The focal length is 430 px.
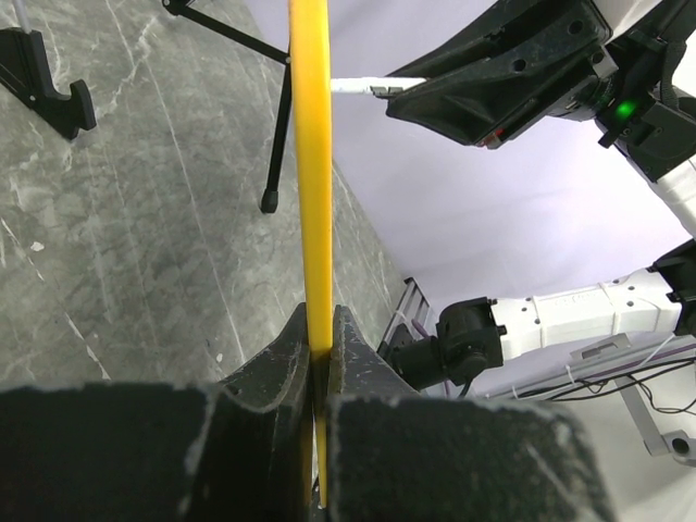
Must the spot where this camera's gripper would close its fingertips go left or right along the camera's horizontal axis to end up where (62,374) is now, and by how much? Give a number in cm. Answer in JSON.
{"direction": "left", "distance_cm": 14.7}

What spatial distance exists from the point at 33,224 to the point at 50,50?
0.526 feet

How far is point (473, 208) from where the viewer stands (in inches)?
30.61

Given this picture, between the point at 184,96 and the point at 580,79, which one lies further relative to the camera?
the point at 184,96

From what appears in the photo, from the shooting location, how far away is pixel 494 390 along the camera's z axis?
846 millimetres

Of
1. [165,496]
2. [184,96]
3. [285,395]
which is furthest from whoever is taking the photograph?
[184,96]

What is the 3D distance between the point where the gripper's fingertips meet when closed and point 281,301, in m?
0.290

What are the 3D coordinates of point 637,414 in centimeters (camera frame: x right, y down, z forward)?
(52.7, 27.3, 76.1)

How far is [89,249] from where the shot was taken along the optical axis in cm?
27.3

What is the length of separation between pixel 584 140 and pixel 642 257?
0.741 ft

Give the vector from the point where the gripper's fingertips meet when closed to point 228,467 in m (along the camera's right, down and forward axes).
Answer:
(-0.006, 0.003, -0.107)

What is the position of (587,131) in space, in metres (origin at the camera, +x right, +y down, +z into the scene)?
(0.394, -0.217, 0.688)

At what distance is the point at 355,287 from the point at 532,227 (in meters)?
0.369

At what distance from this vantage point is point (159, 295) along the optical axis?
12.01 inches

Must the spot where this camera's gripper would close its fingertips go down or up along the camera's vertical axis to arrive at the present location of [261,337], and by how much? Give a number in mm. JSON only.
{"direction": "down", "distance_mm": 48}

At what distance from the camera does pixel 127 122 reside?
1.173 ft

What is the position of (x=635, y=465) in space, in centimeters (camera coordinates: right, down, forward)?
(55.6, 38.9, 80.9)

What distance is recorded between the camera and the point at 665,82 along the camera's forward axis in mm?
311

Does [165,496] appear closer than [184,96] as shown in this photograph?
Yes

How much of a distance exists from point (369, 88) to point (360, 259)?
0.447 m

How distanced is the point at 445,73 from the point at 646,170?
0.214m

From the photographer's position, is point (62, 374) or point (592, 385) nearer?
point (62, 374)

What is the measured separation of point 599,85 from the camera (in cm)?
30.4

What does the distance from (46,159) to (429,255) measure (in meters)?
0.660

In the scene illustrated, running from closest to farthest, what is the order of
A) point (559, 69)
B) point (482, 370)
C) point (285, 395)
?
1. point (285, 395)
2. point (559, 69)
3. point (482, 370)

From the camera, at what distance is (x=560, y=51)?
0.236 m

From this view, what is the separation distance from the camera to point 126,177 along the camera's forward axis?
1.076 ft
